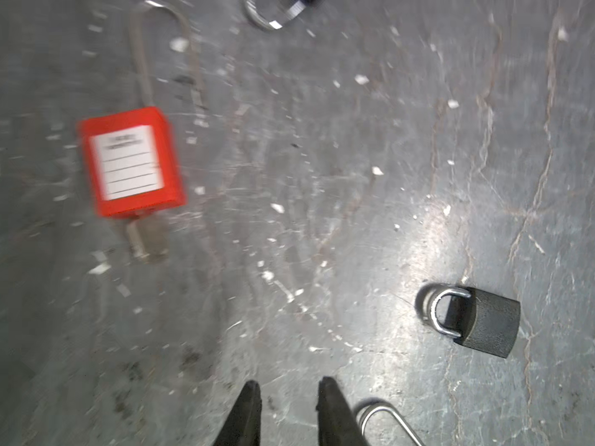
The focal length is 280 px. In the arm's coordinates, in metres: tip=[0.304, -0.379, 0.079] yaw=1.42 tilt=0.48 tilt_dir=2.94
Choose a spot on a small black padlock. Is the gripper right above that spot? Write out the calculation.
Small black padlock: pixel (483, 316)
Where the gripper would land: (282, 333)
Offset right in the image ≈ 0.112 m
Offset up in the image ≈ 0.010 m
Image right, in the arm's axes = (cos(yaw), sin(yaw)) = (cos(1.42), sin(1.42)) = (0.150, 0.989)
Image up, in the arm's axes = (-sin(yaw), cos(yaw)) = (-0.989, 0.150)
Move = offset right × image right + offset up × image up = 0.112 × (0.150, 0.989) + 0.010 × (-0.989, 0.150) = (0.007, 0.112) m
Goal = tip + move = (0.304, -0.379) + (0.007, 0.112) = (0.311, -0.267) m
Length of the move = √(0.007² + 0.112²) = 0.112 m
Lined up (within 0.02 m)? 0.112 ≥ 0.02, so no
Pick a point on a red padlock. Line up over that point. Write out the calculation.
Red padlock: pixel (129, 152)
Where the gripper would land: (282, 333)
Offset right in the image ≈ -0.075 m
Offset up in the image ≈ 0.091 m
Image right, in the arm's axes = (cos(yaw), sin(yaw)) = (cos(1.42), sin(1.42)) = (0.150, 0.989)
Image up, in the arm's axes = (-sin(yaw), cos(yaw)) = (-0.989, 0.150)
Move = offset right × image right + offset up × image up = -0.075 × (0.150, 0.989) + 0.091 × (-0.989, 0.150) = (-0.101, -0.061) m
Goal = tip + move = (0.304, -0.379) + (-0.101, -0.061) = (0.203, -0.440) m
Length of the move = √((-0.101)² + (-0.061)²) = 0.118 m
Lined up already (within 0.02 m)? 0.118 ≥ 0.02, so no
